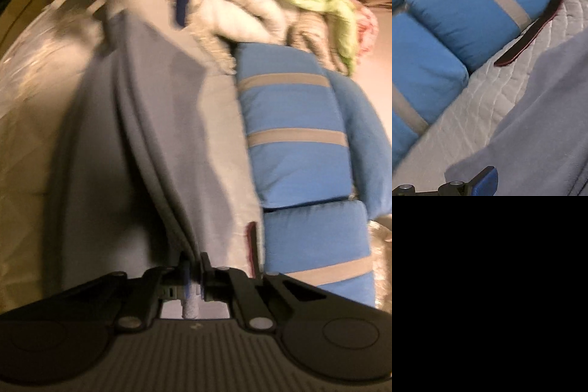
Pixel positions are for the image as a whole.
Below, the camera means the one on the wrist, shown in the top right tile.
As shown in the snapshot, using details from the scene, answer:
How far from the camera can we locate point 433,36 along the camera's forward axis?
636mm

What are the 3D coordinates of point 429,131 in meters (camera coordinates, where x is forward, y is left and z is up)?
(0.597, 0.162, -0.085)

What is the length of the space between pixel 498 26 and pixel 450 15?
0.451 feet

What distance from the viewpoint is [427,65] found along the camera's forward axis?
0.602 metres

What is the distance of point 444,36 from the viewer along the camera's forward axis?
2.049 feet

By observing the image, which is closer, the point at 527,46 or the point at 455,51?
the point at 527,46

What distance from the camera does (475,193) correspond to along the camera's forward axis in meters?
0.104

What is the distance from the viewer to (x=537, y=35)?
555 mm

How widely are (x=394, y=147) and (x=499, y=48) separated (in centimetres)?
39.0

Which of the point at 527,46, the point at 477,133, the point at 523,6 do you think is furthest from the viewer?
the point at 523,6

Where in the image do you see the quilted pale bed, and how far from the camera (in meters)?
(498, 95), 0.439 meters

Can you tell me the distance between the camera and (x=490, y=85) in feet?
1.658

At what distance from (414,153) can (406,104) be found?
0.127 m

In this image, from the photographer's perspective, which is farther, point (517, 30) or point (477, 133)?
point (517, 30)

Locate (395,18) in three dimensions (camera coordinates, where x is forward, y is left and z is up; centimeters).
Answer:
(64.6, 30.1, 24.3)

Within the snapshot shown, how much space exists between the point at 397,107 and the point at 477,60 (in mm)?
251

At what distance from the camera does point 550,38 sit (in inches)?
19.96

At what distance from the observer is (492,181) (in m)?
0.127
